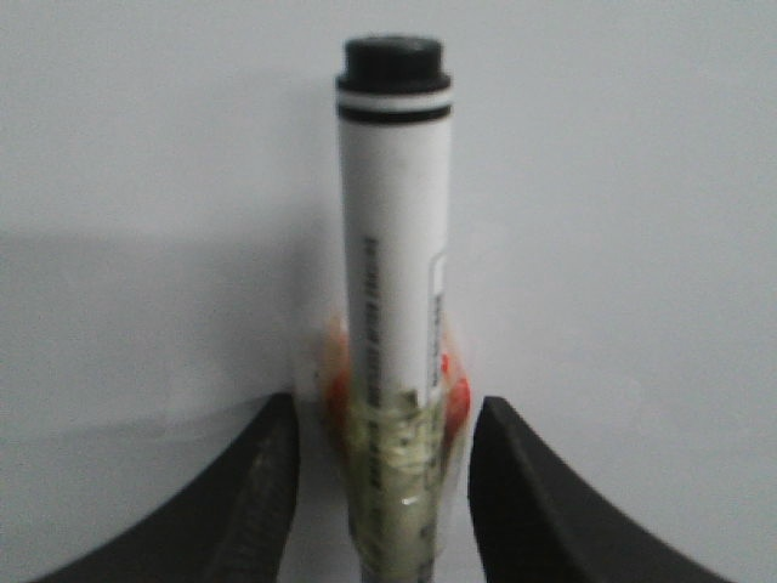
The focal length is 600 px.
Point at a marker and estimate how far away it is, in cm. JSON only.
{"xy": [392, 85], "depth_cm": 7.6}
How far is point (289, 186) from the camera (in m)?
0.107
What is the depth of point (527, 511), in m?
0.079
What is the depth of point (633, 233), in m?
0.125
